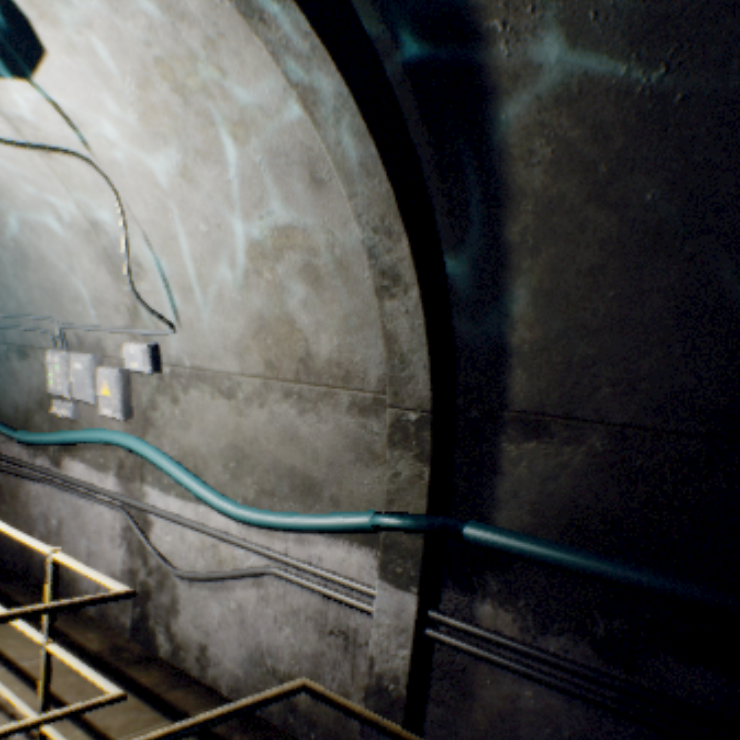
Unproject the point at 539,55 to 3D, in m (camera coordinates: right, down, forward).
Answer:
(0.55, -1.03, 2.58)

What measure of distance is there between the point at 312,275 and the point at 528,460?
1500 millimetres

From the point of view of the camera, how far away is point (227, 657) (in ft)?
15.2

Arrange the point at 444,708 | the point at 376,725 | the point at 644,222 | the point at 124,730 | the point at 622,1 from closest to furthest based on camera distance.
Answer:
the point at 376,725 → the point at 622,1 → the point at 644,222 → the point at 444,708 → the point at 124,730

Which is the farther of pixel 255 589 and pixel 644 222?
pixel 255 589

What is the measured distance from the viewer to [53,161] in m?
4.54

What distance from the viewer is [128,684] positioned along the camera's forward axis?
456 cm

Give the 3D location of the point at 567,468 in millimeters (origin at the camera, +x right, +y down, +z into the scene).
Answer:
(881, 468, 3260)

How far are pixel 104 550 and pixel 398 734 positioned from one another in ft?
13.9

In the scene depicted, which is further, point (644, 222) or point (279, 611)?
point (279, 611)

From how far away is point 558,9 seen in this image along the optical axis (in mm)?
2439

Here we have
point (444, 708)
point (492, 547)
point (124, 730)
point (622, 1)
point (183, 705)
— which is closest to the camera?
point (622, 1)

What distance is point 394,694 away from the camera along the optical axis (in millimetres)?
3530

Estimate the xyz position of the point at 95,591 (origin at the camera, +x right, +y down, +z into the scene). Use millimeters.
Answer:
(-2370, 1920, 5660)

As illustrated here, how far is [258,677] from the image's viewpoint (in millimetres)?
4430

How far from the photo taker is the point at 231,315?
444 cm

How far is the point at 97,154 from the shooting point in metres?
4.25

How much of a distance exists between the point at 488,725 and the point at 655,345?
201 centimetres

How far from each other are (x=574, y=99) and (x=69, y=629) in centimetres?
514

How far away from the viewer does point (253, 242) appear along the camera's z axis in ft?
13.2

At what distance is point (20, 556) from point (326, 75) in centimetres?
571

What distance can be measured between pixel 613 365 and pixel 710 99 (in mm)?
1039

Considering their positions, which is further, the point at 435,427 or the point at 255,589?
the point at 255,589
